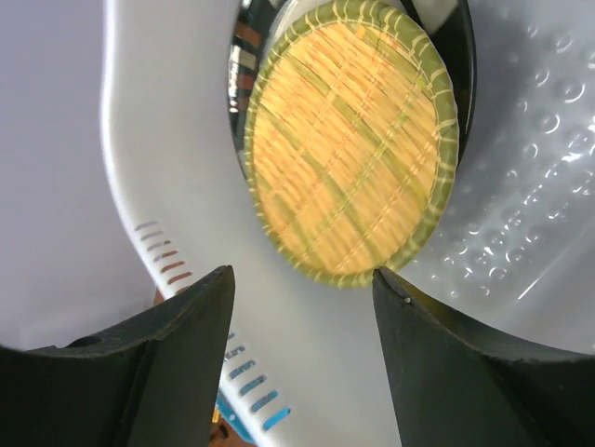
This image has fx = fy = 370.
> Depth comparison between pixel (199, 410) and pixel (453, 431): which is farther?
pixel (199, 410)
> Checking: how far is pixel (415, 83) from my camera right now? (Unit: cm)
18.4 cm
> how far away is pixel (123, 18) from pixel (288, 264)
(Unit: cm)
21.0 cm
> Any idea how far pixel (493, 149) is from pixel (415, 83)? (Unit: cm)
7.3 cm
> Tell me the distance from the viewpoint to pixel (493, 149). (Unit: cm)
22.0 cm
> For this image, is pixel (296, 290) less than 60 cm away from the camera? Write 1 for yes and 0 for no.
1
